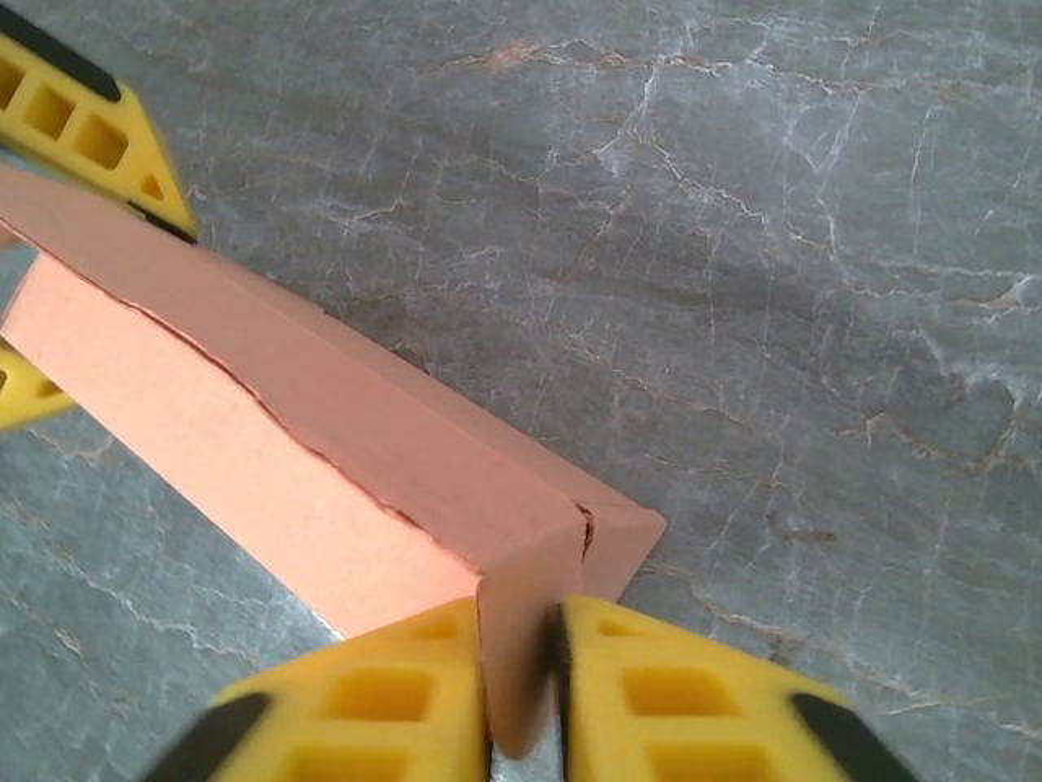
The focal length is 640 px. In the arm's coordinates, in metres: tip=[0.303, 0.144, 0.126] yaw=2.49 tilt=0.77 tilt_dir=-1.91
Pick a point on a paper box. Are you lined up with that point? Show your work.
Paper box: at (388, 497)
Going straight down, the gripper lands at: (531, 624)
Offset right in the picture ≈ -0.023 m
Offset up in the picture ≈ 0.019 m
Picture right, in the arm's axes = (cos(yaw), sin(yaw)) = (cos(2.49), sin(2.49)) = (-0.795, 0.606)
Picture up, in the arm's axes = (-sin(yaw), cos(yaw)) = (-0.606, -0.795)
Move = offset right × picture right + offset up × picture up = -0.023 × (-0.795, 0.606) + 0.019 × (-0.606, -0.795) = (0.007, -0.029) m
New position = tip + move = (0.303, 0.144) + (0.007, -0.029) = (0.310, 0.115) m
Distance to move = √(0.007² + (-0.029)²) = 0.030 m
Lined up (within 0.02 m)? 0.030 ≥ 0.02, so no
